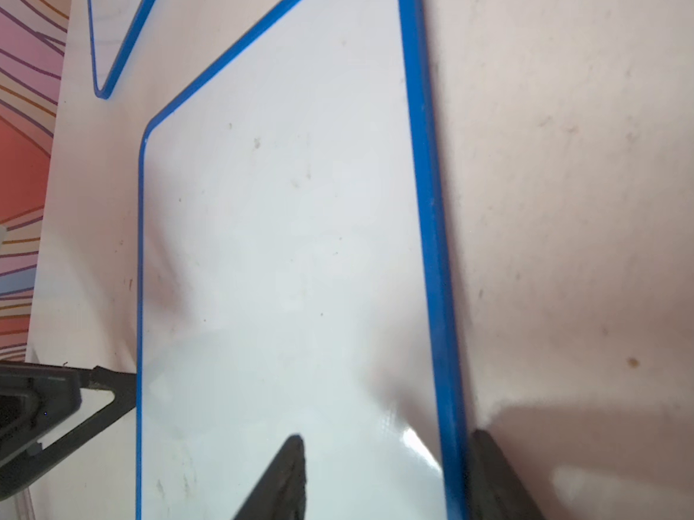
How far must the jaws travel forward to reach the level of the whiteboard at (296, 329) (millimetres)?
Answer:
55 millimetres
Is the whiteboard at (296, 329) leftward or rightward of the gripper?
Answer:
left
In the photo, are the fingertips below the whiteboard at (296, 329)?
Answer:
yes
